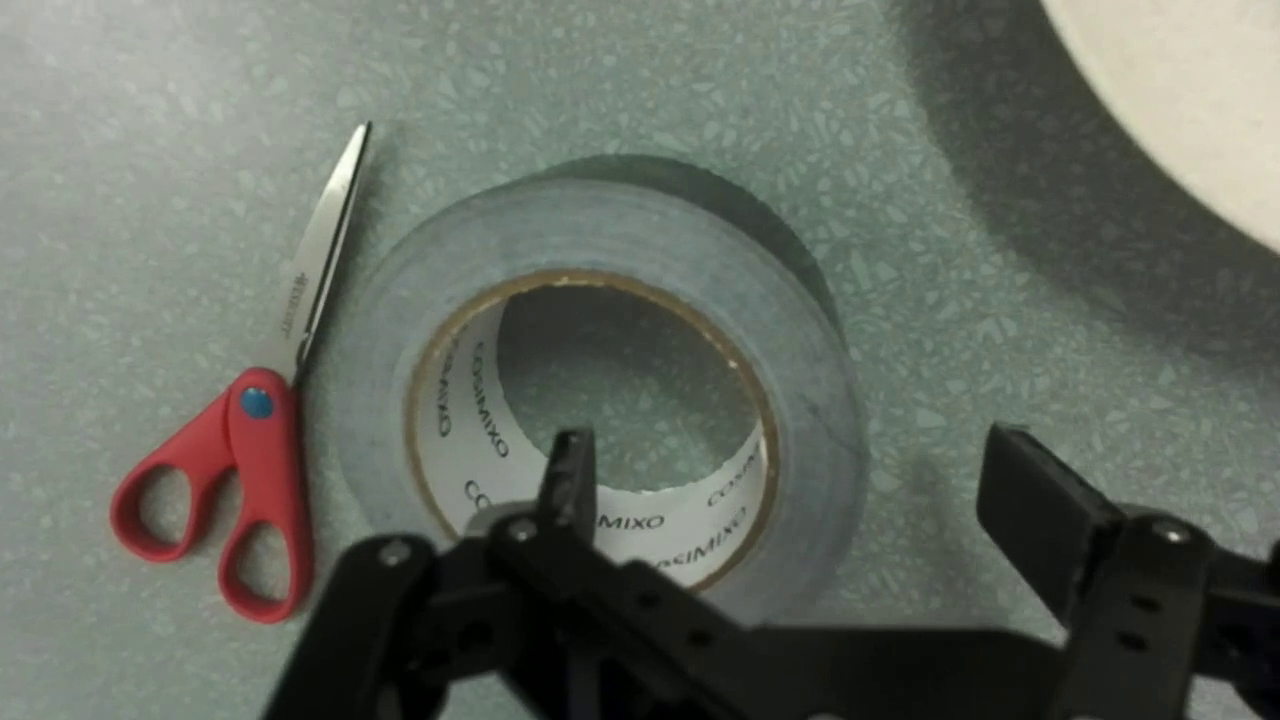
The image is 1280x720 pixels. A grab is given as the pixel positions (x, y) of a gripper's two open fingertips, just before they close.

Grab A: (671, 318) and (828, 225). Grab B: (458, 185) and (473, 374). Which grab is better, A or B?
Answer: A

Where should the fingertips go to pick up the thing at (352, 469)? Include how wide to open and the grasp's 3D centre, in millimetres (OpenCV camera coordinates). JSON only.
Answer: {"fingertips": [[380, 236], [551, 332]], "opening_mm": 47, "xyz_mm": [-43, -19, 179]}

